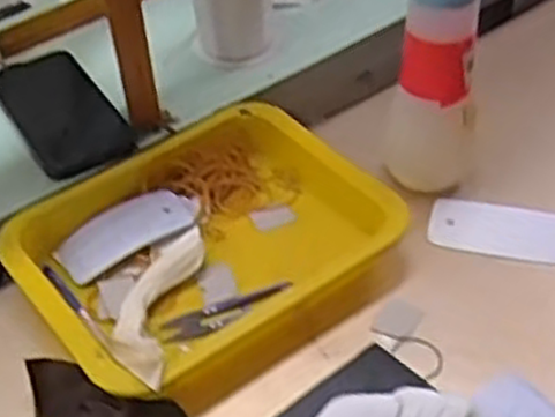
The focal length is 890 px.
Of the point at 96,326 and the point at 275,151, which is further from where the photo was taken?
the point at 275,151

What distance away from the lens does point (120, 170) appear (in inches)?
27.20

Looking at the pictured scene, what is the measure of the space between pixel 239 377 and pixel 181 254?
10.1 cm

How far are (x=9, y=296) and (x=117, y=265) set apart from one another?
82 mm

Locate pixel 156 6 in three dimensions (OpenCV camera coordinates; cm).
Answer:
(-11.1, -18.5, 81.6)

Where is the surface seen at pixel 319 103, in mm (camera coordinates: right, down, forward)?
(36, -93, 800)

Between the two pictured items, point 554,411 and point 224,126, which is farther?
point 224,126

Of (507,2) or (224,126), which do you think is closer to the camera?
(224,126)

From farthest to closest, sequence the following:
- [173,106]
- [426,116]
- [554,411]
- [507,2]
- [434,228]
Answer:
[507,2]
[173,106]
[426,116]
[434,228]
[554,411]

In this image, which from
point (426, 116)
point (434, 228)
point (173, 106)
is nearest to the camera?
point (434, 228)

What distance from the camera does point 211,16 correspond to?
786 mm

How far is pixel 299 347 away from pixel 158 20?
35.5cm

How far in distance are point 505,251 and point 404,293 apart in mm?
91

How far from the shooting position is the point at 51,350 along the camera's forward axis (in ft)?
1.99

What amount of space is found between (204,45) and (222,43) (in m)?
0.02

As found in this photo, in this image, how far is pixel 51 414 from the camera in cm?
55.5

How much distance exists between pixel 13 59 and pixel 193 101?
17.2cm

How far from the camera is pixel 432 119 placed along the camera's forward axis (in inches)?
29.23

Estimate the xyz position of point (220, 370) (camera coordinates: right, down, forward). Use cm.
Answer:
(-3.8, 10.8, 59.3)

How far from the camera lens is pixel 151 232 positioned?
2.189ft

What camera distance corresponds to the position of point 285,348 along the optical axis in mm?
611

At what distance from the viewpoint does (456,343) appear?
1.979ft

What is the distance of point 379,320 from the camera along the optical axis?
0.62 m
